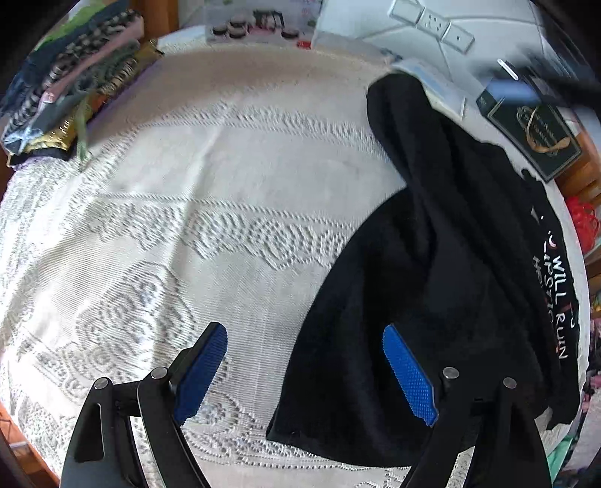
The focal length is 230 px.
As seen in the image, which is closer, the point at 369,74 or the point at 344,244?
the point at 344,244

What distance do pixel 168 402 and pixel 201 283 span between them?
0.103 m

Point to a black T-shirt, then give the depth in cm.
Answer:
[443,270], 16.7 cm

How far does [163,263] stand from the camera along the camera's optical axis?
0.150 meters

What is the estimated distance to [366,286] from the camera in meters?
0.158

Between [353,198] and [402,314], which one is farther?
[353,198]

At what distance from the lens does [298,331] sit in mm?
152

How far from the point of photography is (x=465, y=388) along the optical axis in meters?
0.057

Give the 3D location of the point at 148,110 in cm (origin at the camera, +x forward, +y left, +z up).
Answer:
(19.1, 18.8, 18.2)

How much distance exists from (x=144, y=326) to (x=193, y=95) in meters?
0.260

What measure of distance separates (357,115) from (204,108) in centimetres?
17.8

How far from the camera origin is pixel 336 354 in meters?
0.144

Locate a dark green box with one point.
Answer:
[533, 131]

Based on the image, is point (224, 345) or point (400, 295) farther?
point (400, 295)

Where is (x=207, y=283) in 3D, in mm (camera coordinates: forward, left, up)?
(152, 67, -16)

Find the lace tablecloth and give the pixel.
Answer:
[188, 225]

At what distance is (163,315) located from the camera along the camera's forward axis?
0.140 m

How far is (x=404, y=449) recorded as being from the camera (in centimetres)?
11.7

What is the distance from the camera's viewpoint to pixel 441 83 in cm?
32.3

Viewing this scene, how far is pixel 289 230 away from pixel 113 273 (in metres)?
0.148
